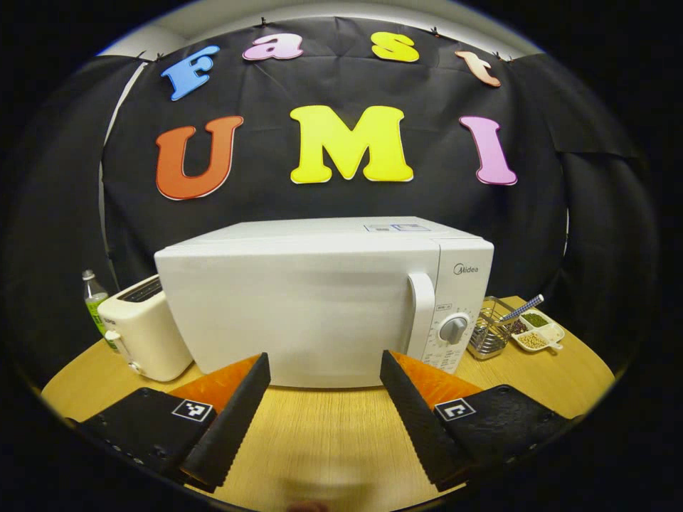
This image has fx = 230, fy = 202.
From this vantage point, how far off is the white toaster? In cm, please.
20.7 cm.
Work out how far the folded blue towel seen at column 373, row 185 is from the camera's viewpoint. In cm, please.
I'd need a view that shows the folded blue towel, and this one doesn't.
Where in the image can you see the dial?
column 453, row 328
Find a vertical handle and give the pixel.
column 422, row 313
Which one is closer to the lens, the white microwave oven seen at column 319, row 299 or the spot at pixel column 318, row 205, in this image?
It looks like the white microwave oven seen at column 319, row 299 is nearer.
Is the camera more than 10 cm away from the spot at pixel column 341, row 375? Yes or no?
Yes
